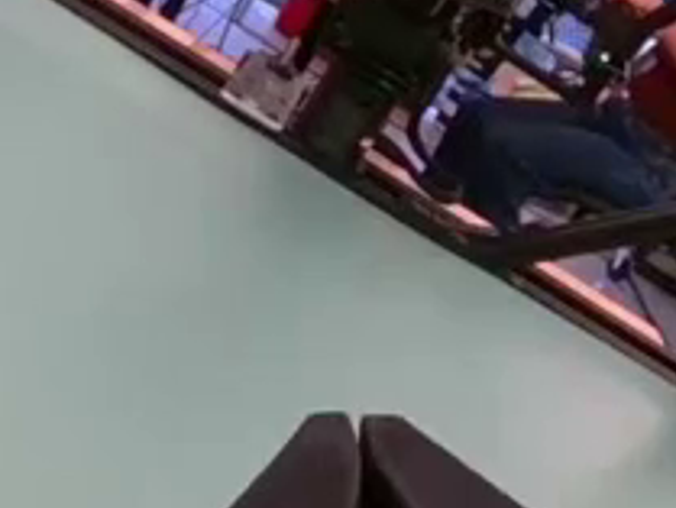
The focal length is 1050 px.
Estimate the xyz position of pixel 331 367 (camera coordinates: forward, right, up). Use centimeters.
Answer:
(50.5, -0.4, -5.5)

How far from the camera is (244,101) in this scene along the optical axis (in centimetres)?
76.3

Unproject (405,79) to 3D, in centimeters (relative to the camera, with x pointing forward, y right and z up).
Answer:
(73.0, 4.5, 12.0)

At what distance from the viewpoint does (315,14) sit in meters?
0.730

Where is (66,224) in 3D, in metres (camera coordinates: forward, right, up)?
(0.467, -0.123, 0.013)

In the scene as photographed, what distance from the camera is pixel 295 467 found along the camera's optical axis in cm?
9.1

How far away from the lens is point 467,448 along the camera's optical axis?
20.64 inches

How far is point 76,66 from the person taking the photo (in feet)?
2.087

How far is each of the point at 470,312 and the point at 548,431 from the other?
11.7 cm

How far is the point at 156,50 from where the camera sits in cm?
75.7

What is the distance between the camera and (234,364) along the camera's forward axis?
452 mm

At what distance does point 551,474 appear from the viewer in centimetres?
55.9

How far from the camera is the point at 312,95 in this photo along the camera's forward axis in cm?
75.1

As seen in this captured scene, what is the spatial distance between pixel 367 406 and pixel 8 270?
0.180 m

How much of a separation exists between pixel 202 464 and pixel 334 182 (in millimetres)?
399
